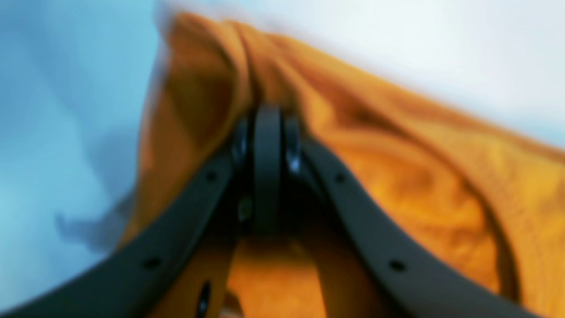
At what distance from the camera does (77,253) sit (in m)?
0.16

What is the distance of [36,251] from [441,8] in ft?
0.72

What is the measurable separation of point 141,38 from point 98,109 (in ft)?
0.12

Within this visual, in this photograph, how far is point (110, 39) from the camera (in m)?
0.12

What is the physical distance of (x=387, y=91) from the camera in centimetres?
12.1

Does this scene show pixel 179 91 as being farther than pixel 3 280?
No

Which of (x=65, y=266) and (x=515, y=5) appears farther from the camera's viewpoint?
(x=65, y=266)

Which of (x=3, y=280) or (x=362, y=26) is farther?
(x=3, y=280)

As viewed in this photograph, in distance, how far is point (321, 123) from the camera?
0.12 m

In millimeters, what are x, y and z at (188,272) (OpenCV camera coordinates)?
(-19, 22, 61)

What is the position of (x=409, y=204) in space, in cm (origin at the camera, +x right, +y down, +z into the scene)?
(5.1, 1.8, 12.6)

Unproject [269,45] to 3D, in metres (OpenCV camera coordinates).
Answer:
(-0.005, -0.043, 0.116)

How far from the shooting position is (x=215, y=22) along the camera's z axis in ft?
0.39

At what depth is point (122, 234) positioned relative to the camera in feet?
0.49

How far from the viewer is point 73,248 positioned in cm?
15.5

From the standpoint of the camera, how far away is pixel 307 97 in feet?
0.37

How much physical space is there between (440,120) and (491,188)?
3.3cm

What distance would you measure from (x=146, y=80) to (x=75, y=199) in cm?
7.0

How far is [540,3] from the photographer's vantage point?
0.376ft

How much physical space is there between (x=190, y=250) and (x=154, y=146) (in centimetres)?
8.0

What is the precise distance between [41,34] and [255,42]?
91 mm
